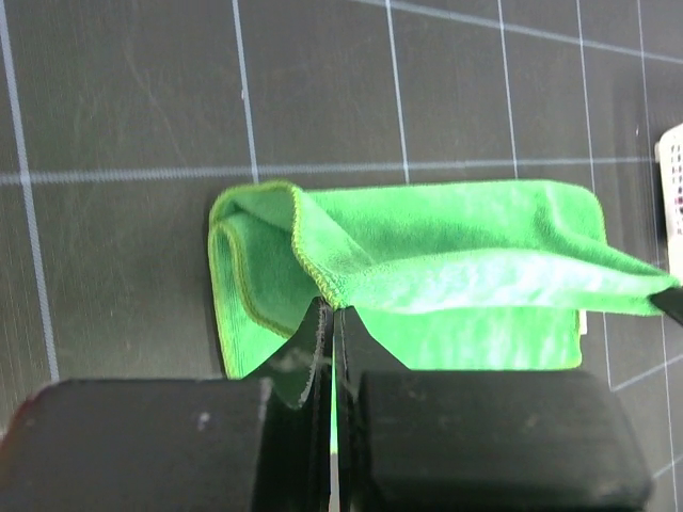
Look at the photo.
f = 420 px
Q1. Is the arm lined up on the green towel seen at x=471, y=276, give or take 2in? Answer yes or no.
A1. No

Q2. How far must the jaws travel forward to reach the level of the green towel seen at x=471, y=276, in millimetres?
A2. I'd say 28mm.

